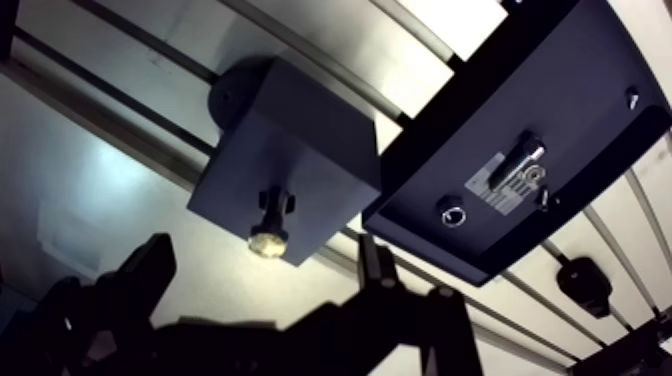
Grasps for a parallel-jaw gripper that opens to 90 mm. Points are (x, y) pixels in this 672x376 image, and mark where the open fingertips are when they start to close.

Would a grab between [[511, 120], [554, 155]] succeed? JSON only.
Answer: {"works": true}

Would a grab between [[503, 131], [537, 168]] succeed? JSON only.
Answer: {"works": true}

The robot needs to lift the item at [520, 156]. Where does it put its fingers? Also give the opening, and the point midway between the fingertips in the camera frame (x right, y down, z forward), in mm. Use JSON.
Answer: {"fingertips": [[497, 151], [526, 171]], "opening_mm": 31, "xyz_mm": [122, -25, 238]}

